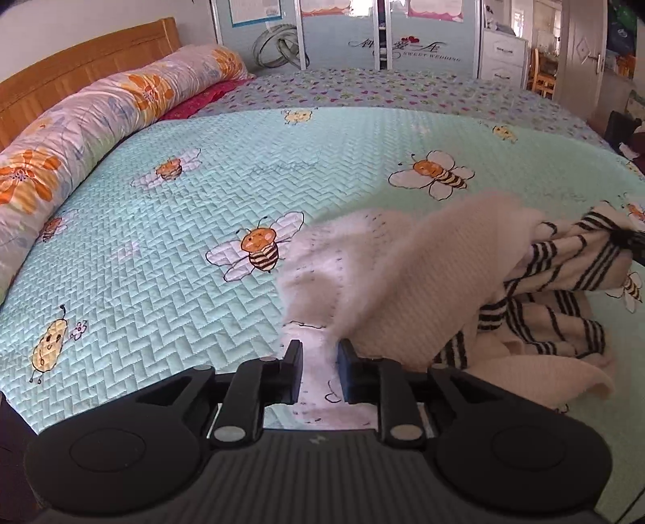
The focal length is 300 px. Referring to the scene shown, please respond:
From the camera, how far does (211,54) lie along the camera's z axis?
1.03m

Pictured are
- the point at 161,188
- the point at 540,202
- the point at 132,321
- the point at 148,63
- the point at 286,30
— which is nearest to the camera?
the point at 132,321

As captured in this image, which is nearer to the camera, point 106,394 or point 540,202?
point 106,394

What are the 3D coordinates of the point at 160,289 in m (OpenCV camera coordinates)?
(-0.209, 0.020, 0.363)

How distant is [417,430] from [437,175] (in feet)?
1.70

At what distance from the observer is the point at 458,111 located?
0.76 meters

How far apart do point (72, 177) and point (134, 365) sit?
24.04 inches

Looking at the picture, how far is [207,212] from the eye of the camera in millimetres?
474

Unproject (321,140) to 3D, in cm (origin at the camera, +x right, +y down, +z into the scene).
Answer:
(1.0, -29.7, 62.2)

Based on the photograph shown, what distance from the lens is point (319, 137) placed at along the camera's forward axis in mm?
630

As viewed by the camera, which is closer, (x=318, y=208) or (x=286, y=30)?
(x=318, y=208)

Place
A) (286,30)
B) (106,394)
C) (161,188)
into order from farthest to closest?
(286,30)
(161,188)
(106,394)

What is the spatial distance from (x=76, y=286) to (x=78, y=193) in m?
0.41

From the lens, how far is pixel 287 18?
5.447ft

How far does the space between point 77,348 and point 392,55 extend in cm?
245.3

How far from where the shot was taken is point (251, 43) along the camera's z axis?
1840mm

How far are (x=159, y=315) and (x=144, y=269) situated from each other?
10.2 cm

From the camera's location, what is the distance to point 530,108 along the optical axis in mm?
837

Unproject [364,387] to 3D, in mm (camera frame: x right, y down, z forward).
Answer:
(16, 38, 95)

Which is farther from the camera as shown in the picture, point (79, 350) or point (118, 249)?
point (118, 249)

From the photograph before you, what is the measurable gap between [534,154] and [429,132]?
0.28 meters

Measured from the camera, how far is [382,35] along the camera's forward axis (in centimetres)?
166.5

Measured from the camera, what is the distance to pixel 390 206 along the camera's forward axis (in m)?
0.43
